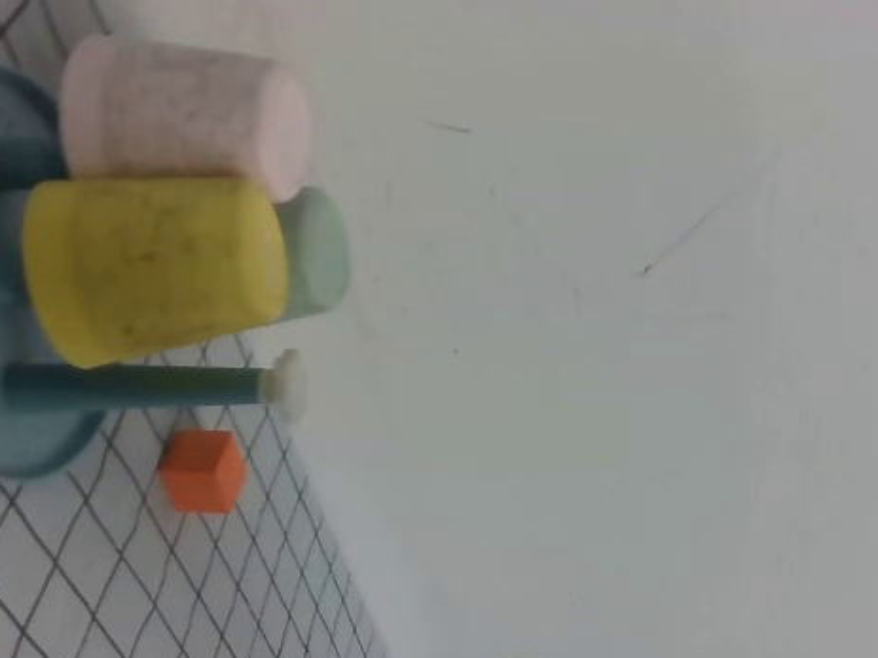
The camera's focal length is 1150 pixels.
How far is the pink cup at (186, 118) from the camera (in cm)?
51.5
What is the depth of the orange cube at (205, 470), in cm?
70.9
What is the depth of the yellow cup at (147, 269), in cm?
47.3
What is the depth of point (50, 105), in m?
0.627
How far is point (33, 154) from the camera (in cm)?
56.2
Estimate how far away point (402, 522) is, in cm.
98.6
